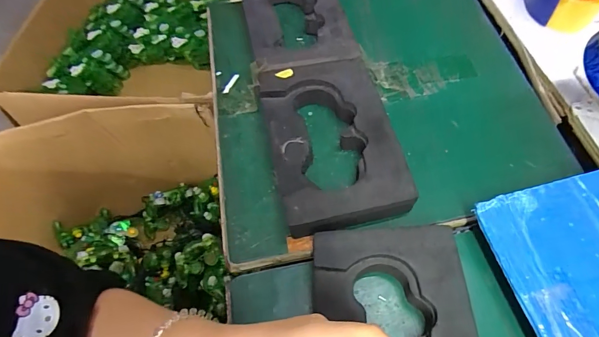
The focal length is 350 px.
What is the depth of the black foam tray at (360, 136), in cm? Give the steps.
Endpoints: (317, 63), (352, 226)
Actual size ~ 17.9 cm
Apparent size = sqrt((352 - 317)**2 + (226 - 63)**2) = 167 px
Depth = focal length * actual size / apparent size = 350 * 17.9 / 167 = 37.5 cm
